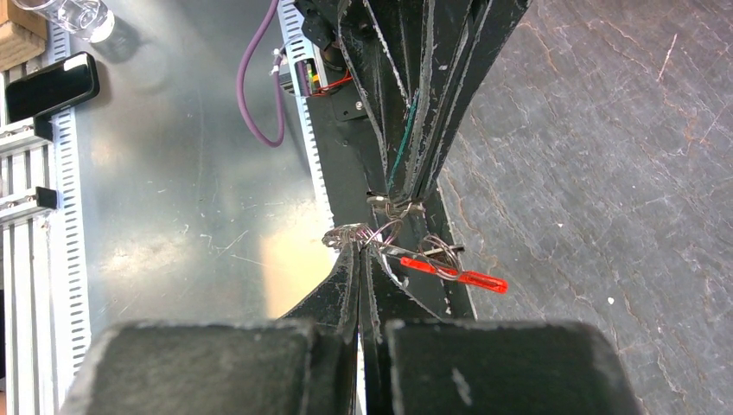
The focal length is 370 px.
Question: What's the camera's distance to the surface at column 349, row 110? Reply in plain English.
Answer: The depth is 490 mm.

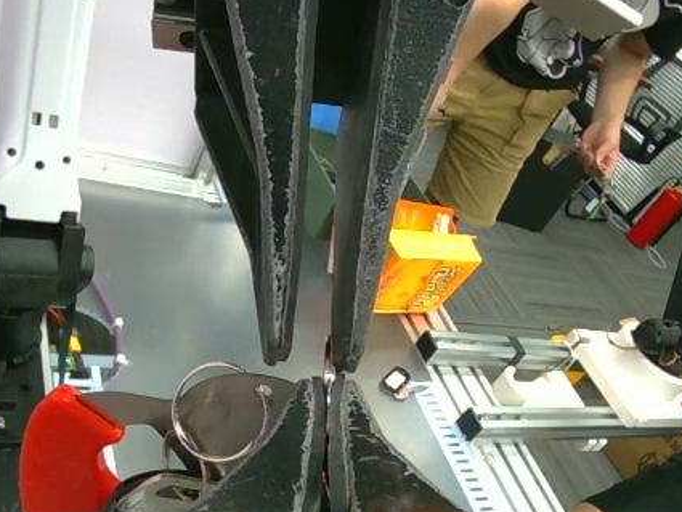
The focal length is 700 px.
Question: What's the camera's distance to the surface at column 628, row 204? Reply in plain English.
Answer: The depth is 4145 mm.

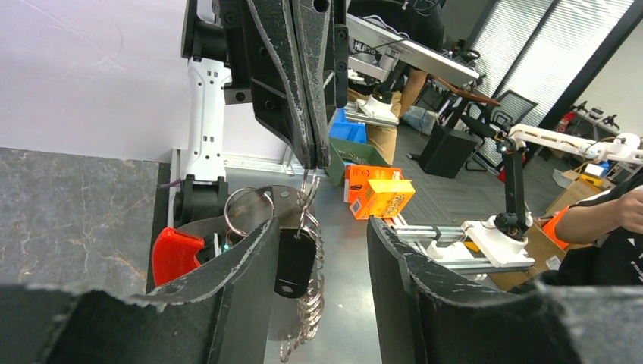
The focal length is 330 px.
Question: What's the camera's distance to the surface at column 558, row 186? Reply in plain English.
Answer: The depth is 4050 mm.

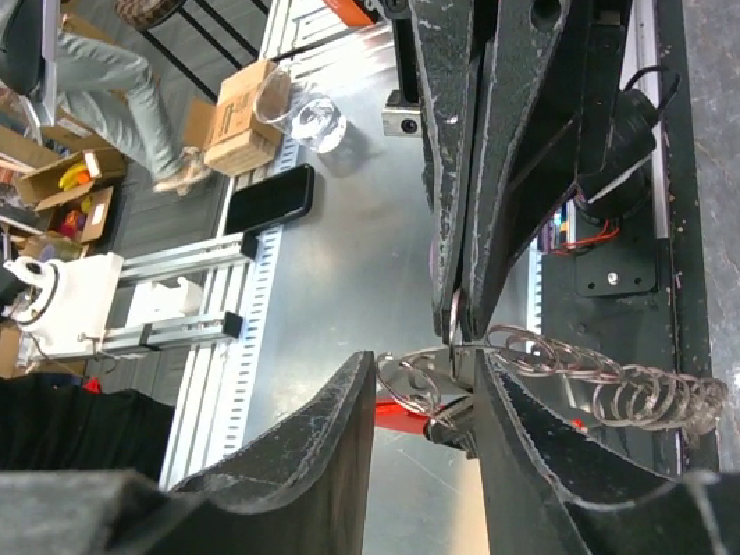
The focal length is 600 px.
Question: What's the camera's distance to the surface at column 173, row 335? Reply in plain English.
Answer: The depth is 804 mm.

